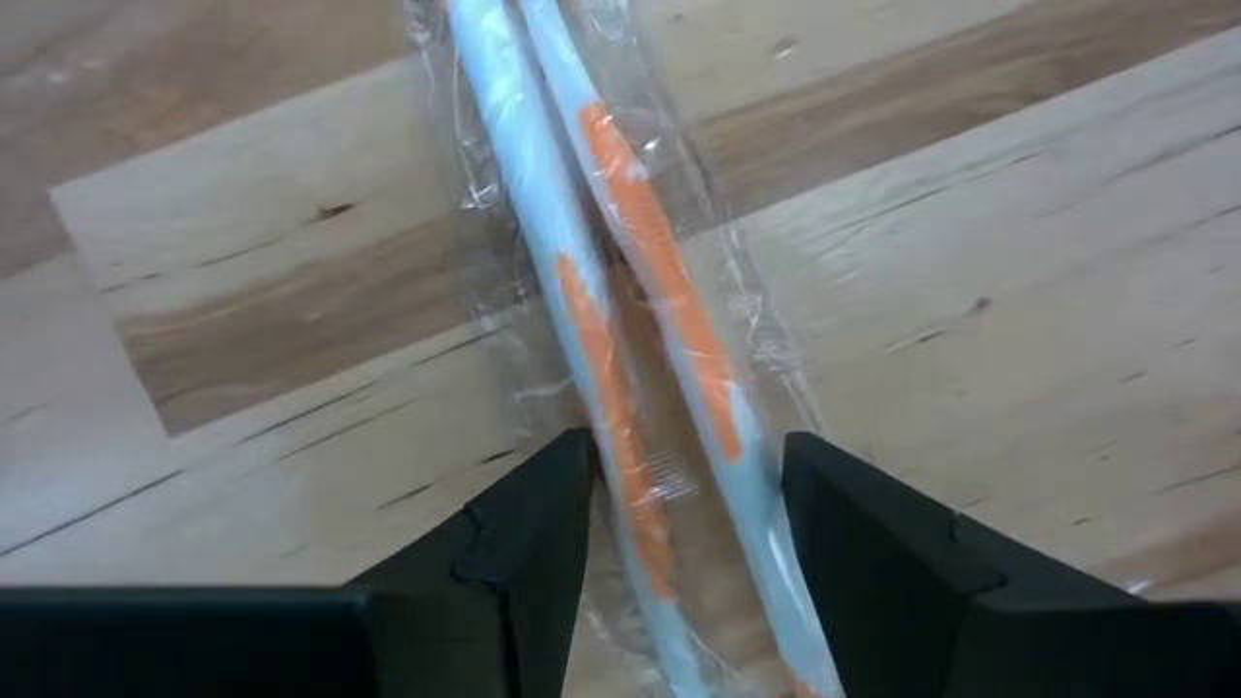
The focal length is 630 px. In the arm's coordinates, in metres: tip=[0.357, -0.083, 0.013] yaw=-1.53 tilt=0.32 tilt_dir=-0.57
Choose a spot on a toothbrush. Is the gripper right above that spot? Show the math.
Toothbrush: pixel (739, 448)
Spot straight below the gripper: (677, 458)
Offset right in the picture ≈ 0.010 m
Offset up in the picture ≈ 0.002 m
Picture right, in the arm's axes = (cos(yaw), sin(yaw)) = (cos(-1.53), sin(-1.53)) = (0.041, -0.999)
Picture up, in the arm's axes = (-sin(yaw), cos(yaw)) = (0.999, 0.041)
Move = offset right × picture right + offset up × picture up = 0.010 × (0.041, -0.999) + 0.002 × (0.999, 0.041) = (0.002, -0.010) m
Target = tip + move = (0.357, -0.083) + (0.002, -0.010) = (0.359, -0.093) m
Distance to move = √(0.002² + (-0.010)²) = 0.010 m
Lined up (within 0.02 m)? 0.010 < 0.02, so yes
